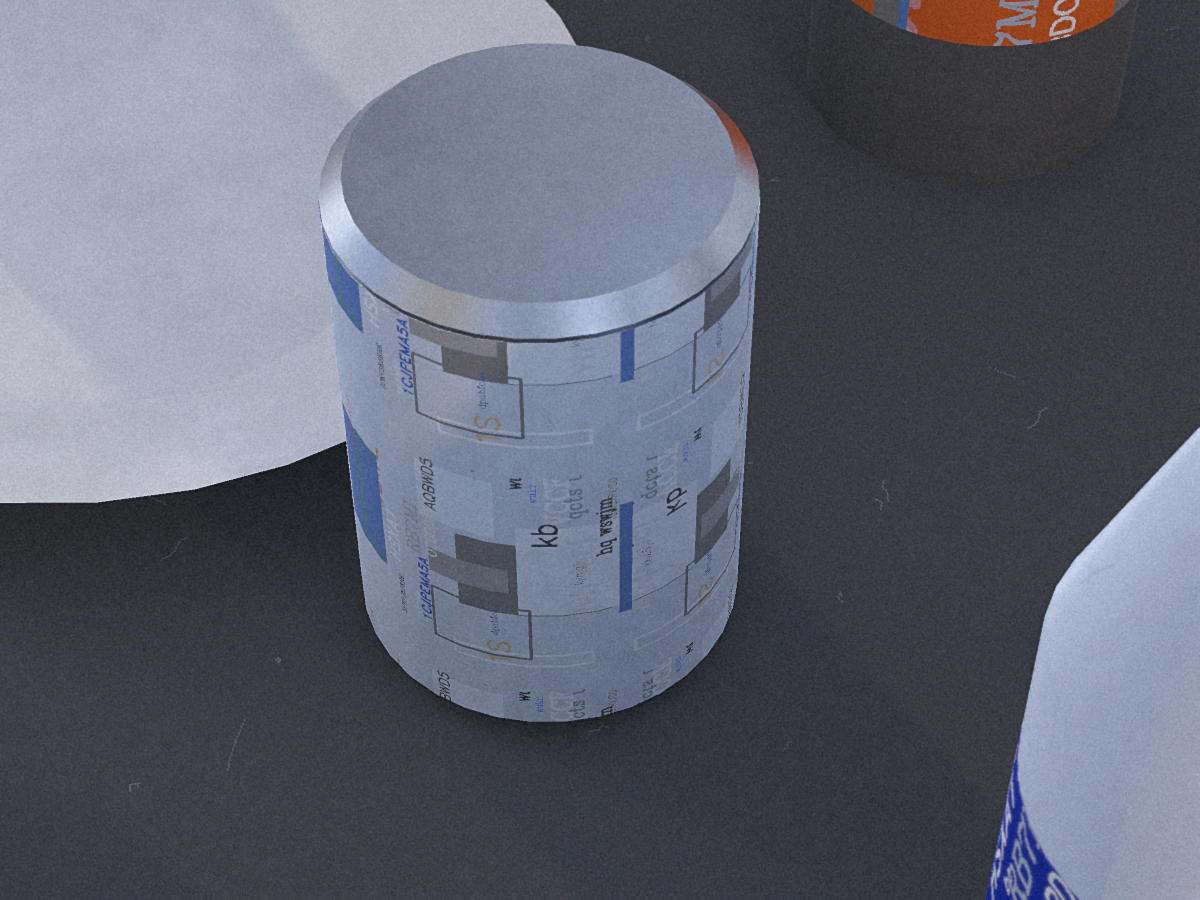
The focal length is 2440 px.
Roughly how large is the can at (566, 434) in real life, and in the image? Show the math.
Physical size ≈ 12.6 cm
Endpoints: (521, 44), (599, 718)
Apparent size = √((599 - 521)² + (718 - 44)²) = 678 px
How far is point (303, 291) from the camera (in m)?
0.541
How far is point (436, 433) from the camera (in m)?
0.407
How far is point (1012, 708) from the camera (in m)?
0.467
